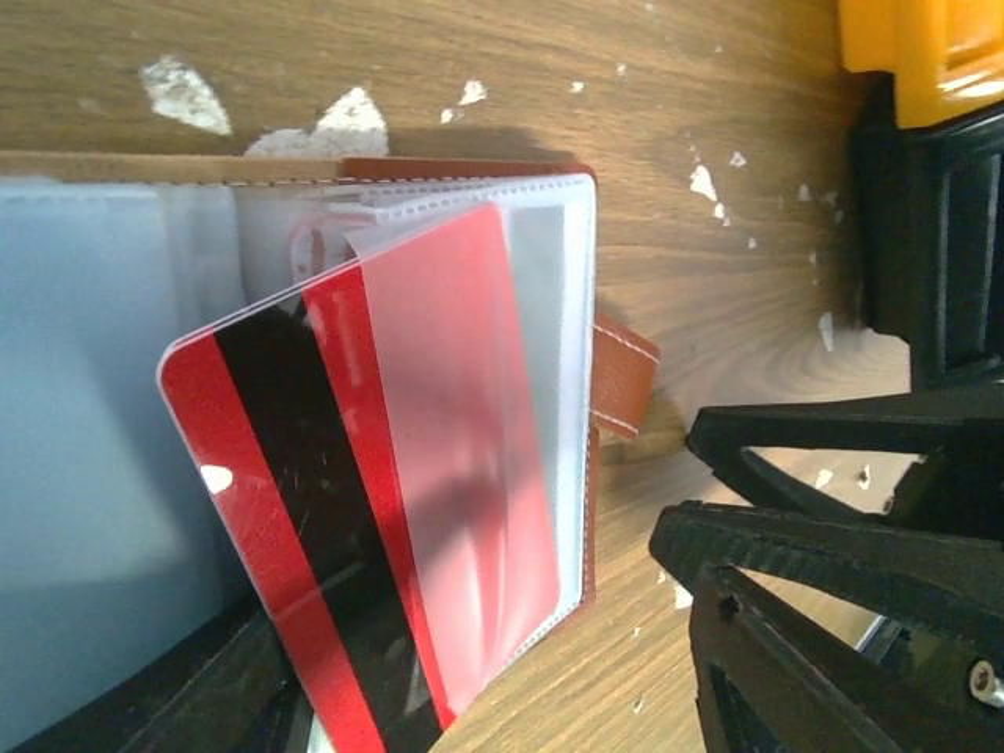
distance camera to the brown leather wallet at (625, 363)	13.1 cm
